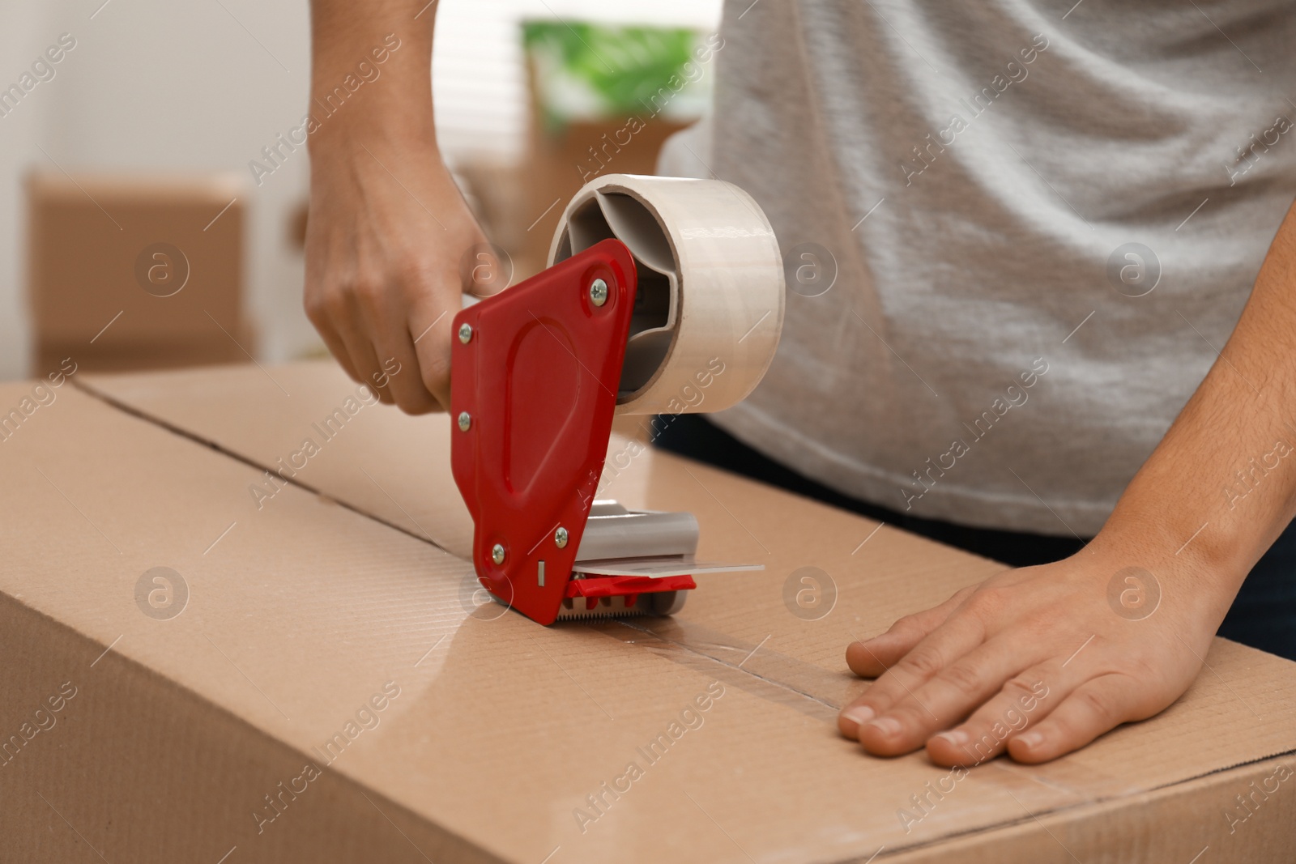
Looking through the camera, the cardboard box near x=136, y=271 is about 239.5 centimeters away.
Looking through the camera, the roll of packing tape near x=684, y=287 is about 83.1 centimeters away.
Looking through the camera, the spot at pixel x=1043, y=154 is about 106.9 centimeters away.
